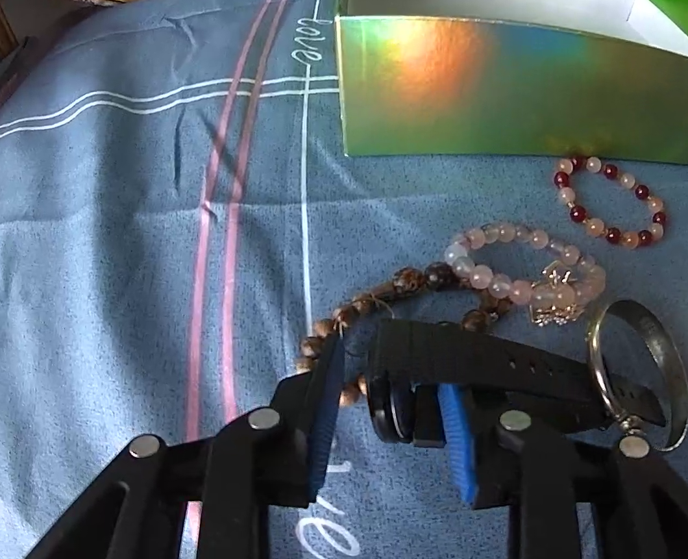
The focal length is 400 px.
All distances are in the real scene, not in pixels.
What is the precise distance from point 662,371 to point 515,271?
0.255 feet

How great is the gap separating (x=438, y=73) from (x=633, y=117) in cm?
10.3

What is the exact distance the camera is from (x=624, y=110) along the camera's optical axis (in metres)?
0.14

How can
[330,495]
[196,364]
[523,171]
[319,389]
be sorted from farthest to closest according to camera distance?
1. [523,171]
2. [196,364]
3. [330,495]
4. [319,389]

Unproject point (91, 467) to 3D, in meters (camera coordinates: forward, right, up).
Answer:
(0.120, -0.100, -0.075)

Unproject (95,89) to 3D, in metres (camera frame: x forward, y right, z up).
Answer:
(0.228, -0.189, 0.133)

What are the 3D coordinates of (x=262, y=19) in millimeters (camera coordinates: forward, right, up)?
(257, -69, 199)

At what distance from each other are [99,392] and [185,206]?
3.64 inches

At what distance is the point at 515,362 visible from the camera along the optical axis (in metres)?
0.11

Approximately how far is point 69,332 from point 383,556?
0.508 ft

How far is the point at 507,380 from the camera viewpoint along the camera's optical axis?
9.8cm

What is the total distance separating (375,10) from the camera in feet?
0.88

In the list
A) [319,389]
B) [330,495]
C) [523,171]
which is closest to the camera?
[319,389]

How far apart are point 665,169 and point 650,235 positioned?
0.06m

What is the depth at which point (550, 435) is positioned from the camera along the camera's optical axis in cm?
6.9

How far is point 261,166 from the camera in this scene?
183mm

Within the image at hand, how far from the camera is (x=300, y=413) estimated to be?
8.6 cm

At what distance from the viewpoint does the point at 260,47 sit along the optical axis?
0.24 metres

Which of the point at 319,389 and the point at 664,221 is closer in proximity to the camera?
the point at 319,389

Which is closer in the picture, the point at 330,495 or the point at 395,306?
the point at 330,495

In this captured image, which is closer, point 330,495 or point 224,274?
point 330,495

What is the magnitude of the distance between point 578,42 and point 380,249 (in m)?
0.12

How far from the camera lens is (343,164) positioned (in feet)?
0.59
